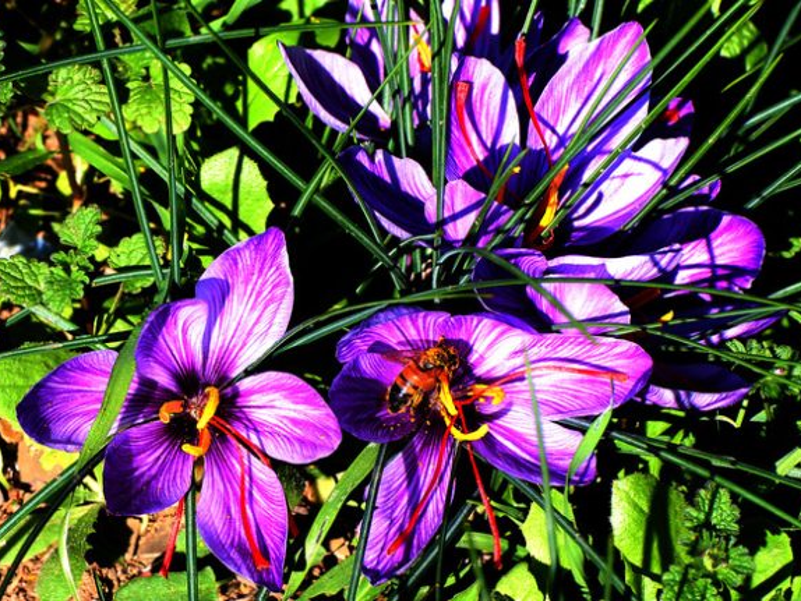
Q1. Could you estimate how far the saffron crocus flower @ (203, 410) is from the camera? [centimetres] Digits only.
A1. 22.4

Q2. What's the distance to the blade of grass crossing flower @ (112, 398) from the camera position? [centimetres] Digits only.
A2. 20.5

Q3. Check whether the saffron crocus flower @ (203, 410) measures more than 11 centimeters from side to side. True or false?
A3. false

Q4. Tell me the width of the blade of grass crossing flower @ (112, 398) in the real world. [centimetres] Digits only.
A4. 0.3

